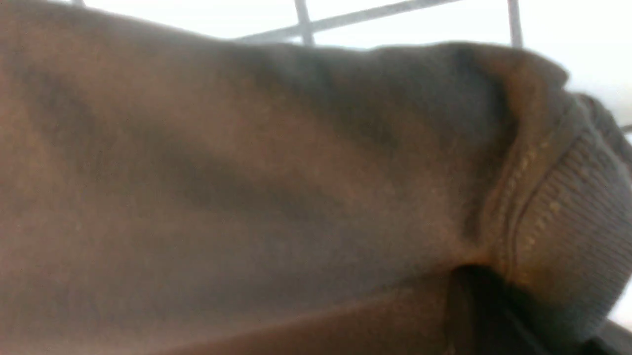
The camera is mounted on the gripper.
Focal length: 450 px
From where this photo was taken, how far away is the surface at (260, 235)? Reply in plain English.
Estimated at 10.9 cm.
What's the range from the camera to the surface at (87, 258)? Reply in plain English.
Its depth is about 11.2 cm.
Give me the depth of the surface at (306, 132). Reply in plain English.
It's about 10.4 cm away.
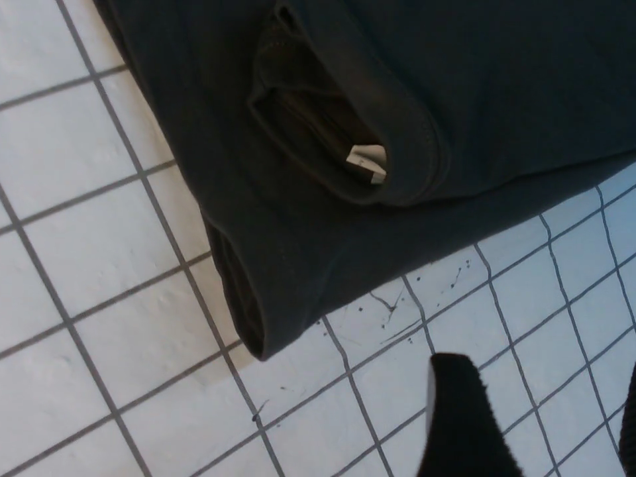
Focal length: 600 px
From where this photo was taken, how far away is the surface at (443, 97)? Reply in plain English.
Estimated at 24.3 cm.
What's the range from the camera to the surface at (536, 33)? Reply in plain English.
Its depth is about 28.7 cm.
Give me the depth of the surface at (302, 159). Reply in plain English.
It's about 24.0 cm away.
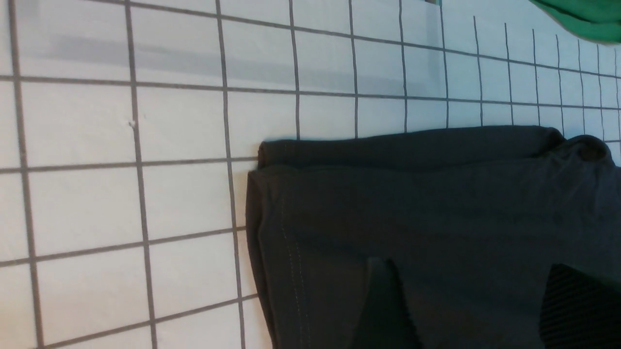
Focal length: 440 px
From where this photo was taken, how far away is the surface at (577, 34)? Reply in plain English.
Estimated at 48.1 cm.
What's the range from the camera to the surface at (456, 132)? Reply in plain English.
Its depth is about 35.2 cm.
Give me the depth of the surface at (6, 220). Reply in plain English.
It's about 18.2 cm away.
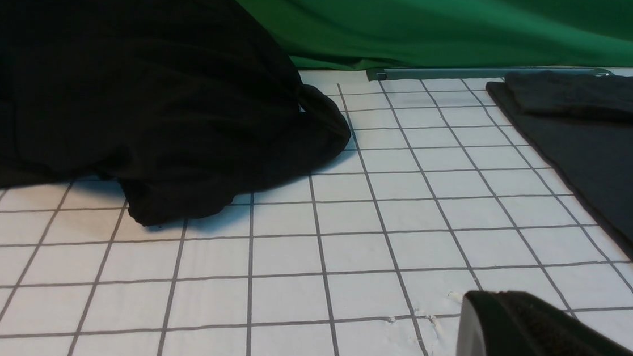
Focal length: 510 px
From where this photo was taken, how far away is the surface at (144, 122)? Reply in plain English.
Estimated at 35.5 cm.
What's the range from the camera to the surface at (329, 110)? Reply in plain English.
Its depth is about 46.7 cm.
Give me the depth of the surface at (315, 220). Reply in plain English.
It's about 37.6 cm away.
